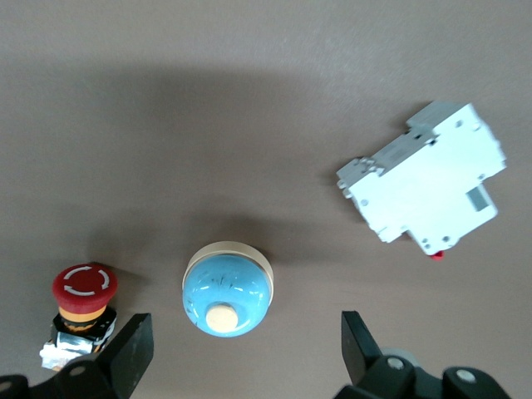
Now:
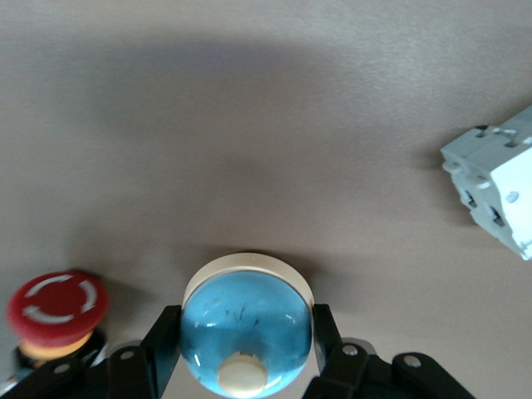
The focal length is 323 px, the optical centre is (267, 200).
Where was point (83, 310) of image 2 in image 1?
[101, 288]
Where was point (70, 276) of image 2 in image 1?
[90, 267]
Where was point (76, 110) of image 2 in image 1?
[96, 155]
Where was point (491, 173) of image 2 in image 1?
[349, 188]
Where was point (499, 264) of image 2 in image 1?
[388, 249]
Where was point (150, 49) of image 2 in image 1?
[144, 116]
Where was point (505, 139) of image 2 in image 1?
[363, 167]
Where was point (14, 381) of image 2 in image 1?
[53, 343]
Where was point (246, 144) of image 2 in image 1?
[208, 173]
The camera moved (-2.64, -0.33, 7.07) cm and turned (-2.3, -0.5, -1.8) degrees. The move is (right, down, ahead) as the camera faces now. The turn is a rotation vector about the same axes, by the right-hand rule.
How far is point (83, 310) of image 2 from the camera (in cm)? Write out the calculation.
In image 1: (101, 288)
Lens distortion: small
With the camera's turn undone = (101, 288) rotated by (2.3, 0.5, 1.8) degrees = (104, 269)
Disparity in y = 269 − 310 = -41 px
Pixels from centre = 269 − 200 = 69 px
Depth = (focal length × move down − pixels from centre × move ahead) / disparity = (323 × (-0.33) − 69 × 7.07) / (-41) = (-106.59 − 487.83) / (-41) = -594.42 / (-41) = 14.5 cm
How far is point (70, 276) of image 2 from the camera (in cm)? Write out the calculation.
In image 1: (90, 267)
Lens distortion: small
With the camera's turn undone = (90, 267) rotated by (2.3, 0.5, 1.8) degrees = (93, 248)
Disparity in y = 248 − 276 = -28 px
Pixels from centre = 248 − 200 = 48 px
Depth = (focal length × move down − pixels from centre × move ahead) / disparity = (323 × (-0.33) − 48 × 7.07) / (-28) = (-106.59 − 339.36) / (-28) = -445.95 / (-28) = 15.9 cm
